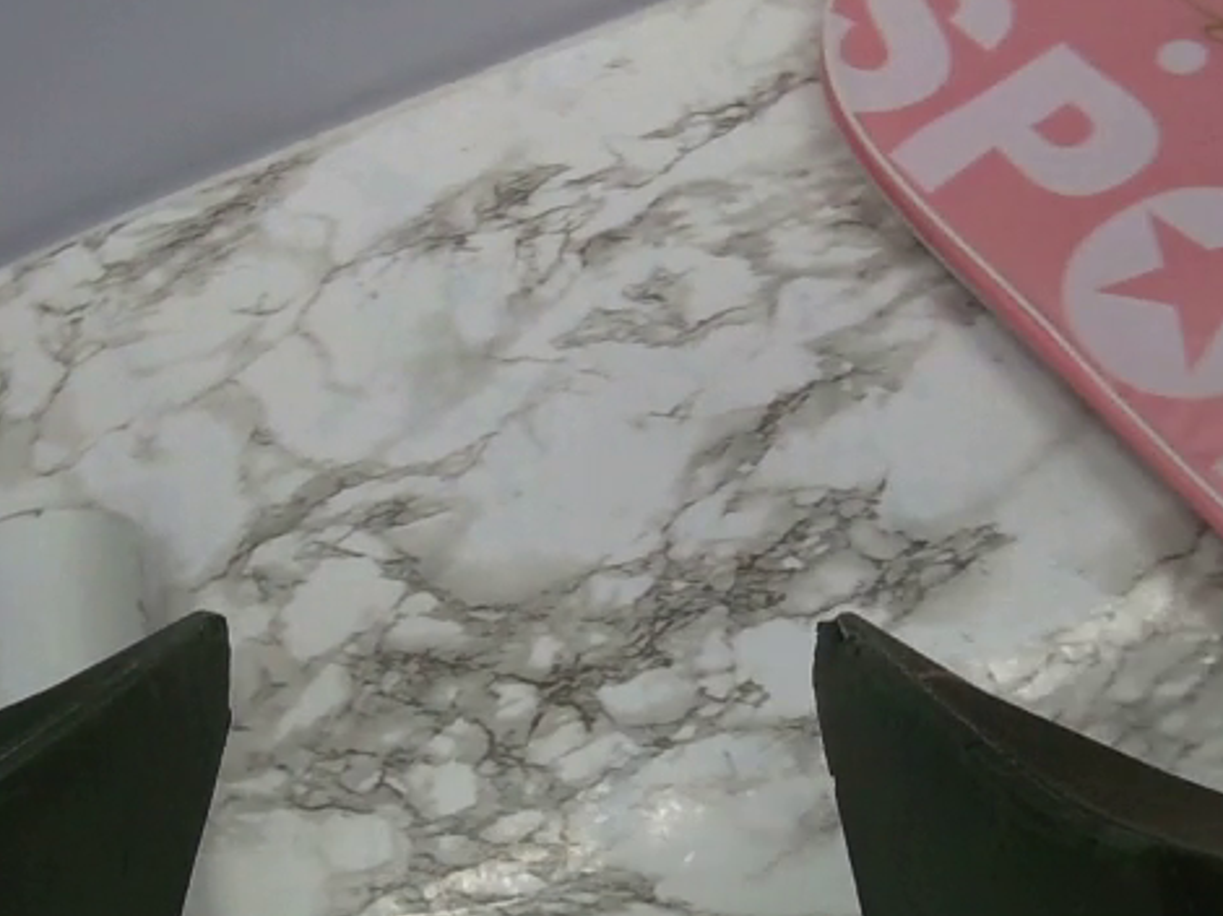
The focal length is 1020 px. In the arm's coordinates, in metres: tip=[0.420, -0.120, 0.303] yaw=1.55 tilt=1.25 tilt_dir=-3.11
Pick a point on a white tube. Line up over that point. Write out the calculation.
White tube: pixel (66, 594)
Going straight down, the gripper lands at: (658, 808)
Offset right in the picture ~ -0.252 m
Offset up in the picture ~ 0.090 m
Picture right, in the arm's axes = (cos(yaw), sin(yaw)) = (cos(1.55), sin(1.55)) = (0.021, 1.000)
Picture up, in the arm's axes = (-sin(yaw), cos(yaw)) = (-1.000, 0.021)
Move = offset right * picture right + offset up * picture up = -0.252 * (0.021, 1.000) + 0.090 * (-1.000, 0.021) = (-0.095, -0.250) m
Goal = tip + move = (0.420, -0.120) + (-0.095, -0.250) = (0.325, -0.370) m
Length of the move = sqrt((-0.095)**2 + (-0.250)**2) = 0.267 m
Already lined up (within 0.02 m)? 0.267 >= 0.02, so no
